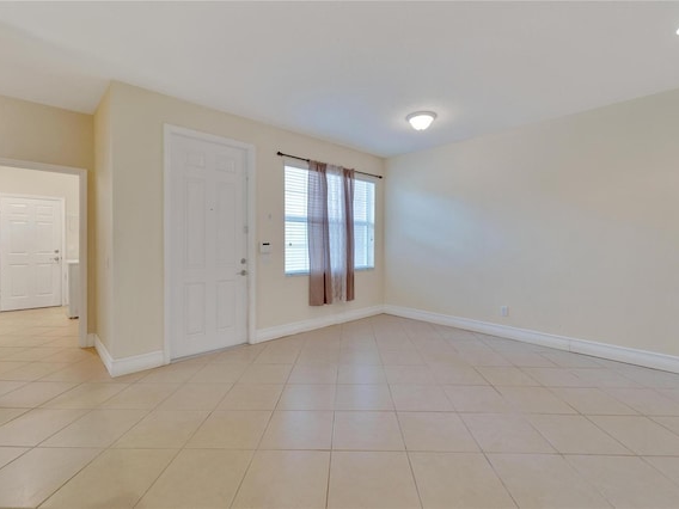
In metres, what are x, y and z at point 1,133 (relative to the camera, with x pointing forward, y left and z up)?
(3.31, 3.46, 1.25)

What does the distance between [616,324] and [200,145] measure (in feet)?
16.1

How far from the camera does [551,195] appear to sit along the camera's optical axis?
3665 millimetres

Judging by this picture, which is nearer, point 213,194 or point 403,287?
point 213,194

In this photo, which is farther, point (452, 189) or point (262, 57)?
point (452, 189)

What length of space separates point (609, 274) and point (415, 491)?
127 inches

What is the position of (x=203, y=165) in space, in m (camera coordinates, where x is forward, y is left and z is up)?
(3.51, 1.50, 0.99)

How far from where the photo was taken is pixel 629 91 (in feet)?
9.67

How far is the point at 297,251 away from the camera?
4.36 metres

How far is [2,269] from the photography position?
18.7 ft

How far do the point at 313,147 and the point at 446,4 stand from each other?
108 inches

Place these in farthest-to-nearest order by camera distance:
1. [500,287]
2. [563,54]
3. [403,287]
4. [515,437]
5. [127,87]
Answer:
[403,287]
[500,287]
[127,87]
[563,54]
[515,437]

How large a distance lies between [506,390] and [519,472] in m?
1.06

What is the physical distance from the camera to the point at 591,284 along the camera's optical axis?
3.39 metres

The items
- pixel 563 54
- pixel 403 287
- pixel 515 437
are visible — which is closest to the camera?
pixel 515 437

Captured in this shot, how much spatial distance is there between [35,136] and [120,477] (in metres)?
3.73

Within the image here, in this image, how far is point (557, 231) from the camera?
3.63 meters

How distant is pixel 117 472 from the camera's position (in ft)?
5.59

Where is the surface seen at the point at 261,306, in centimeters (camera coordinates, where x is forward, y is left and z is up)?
(397, 98, -65)

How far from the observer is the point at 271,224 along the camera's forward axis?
4037 mm

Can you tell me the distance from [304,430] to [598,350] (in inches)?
131

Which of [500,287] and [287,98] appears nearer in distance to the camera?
[287,98]

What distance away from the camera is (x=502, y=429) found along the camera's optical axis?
2.04 m
